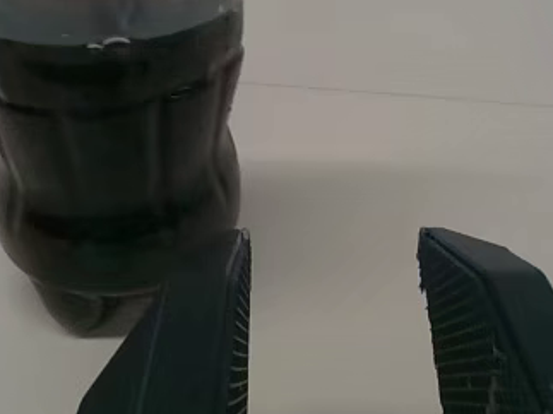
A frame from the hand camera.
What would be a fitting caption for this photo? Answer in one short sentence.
Two ridged gripper jaws reach over a pale surface beside a dark, rounded container.

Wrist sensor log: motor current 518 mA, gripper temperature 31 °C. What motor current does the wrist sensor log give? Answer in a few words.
518 mA

How far away does the dark drink at pixel x=96, y=100 sit from the point where this was shot? (in metres) Tell me briefly.
It's roughly 0.126 meters from the lens.

What's the range from the camera to the spot at pixel x=196, y=206? (in metres) Tell me briefly.
Looks like 0.159 meters.

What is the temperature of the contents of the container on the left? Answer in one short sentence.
The photo can't show how warm or cold the contents are.

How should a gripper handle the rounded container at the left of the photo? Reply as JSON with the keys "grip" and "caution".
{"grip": "close the jaws gently around its sides", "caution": "keep it upright and avoid squeezing hard"}

